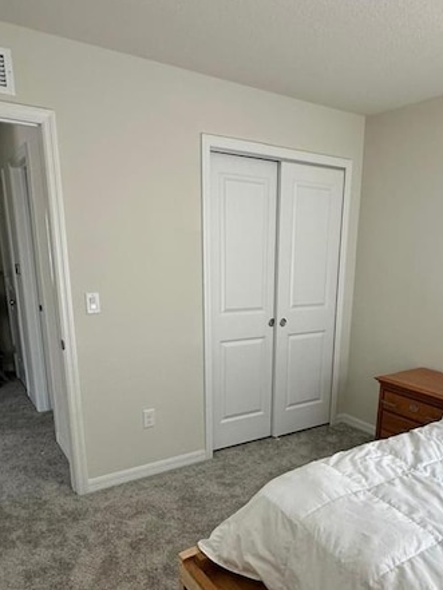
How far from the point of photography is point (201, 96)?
287cm

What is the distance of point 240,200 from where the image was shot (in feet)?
10.3

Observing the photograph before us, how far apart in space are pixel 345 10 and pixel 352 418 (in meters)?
2.74

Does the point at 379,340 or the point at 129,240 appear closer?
the point at 129,240

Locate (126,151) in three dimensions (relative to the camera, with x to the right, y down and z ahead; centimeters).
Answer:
(-48, -72, 268)

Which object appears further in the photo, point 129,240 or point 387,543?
point 129,240

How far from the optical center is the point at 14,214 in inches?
161

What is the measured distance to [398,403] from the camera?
2657mm

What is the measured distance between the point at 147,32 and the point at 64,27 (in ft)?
1.19

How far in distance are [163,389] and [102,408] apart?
0.39 meters

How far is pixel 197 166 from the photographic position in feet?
9.50

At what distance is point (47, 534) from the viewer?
7.41ft

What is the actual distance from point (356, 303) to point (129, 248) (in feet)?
5.97

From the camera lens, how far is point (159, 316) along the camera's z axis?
2851mm

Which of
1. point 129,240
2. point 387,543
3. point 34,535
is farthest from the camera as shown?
point 129,240

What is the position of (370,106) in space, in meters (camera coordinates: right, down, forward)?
(1.01, -1.22, 3.25)

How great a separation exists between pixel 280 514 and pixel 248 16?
1.97 meters

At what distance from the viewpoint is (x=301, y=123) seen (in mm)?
3229

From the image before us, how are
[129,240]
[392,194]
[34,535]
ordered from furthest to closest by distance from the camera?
1. [392,194]
2. [129,240]
3. [34,535]

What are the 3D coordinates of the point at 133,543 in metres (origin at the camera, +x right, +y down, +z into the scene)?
(-0.43, 1.24, 2.16)

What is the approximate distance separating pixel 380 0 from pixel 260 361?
7.04ft

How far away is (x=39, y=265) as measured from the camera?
3456mm

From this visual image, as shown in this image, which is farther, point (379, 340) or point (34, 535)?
point (379, 340)
